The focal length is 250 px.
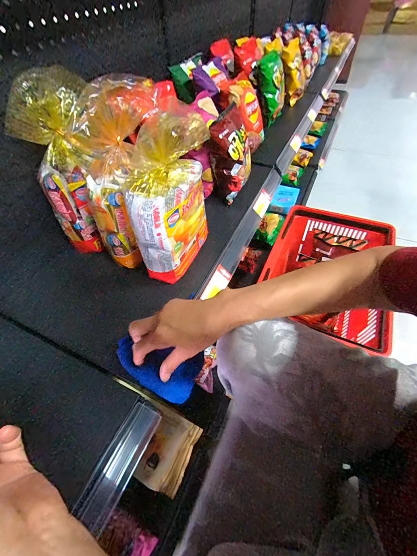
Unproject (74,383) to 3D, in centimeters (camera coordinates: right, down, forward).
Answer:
(-28.2, 22.1, 52.5)

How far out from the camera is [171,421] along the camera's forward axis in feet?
1.869

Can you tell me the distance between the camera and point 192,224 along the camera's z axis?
46.8cm

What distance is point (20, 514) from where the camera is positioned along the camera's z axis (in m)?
0.165

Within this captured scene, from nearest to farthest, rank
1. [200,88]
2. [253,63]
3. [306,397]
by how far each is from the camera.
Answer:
[306,397], [200,88], [253,63]

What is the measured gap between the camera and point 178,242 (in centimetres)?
43.6

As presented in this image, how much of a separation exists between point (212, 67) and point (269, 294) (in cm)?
70.2

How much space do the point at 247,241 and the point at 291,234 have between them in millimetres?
163

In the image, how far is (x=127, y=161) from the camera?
418 mm

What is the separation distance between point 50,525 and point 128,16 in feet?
2.595

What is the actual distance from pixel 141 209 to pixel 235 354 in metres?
0.244

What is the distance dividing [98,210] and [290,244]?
0.724 m

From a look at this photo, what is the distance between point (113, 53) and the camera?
0.513m

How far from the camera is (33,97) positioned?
37.4cm

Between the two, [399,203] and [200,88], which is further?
[399,203]

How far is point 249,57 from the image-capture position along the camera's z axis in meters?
0.752

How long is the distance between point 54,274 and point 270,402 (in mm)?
491

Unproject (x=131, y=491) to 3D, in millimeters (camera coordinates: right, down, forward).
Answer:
(-163, 448, 524)

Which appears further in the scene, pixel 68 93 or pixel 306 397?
pixel 68 93

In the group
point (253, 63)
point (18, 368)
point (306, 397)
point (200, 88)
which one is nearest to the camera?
point (306, 397)

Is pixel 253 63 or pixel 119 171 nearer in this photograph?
pixel 119 171

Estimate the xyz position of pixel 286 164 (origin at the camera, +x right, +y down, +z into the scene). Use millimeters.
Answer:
(378, -550, 1207)

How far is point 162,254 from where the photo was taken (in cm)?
42.8
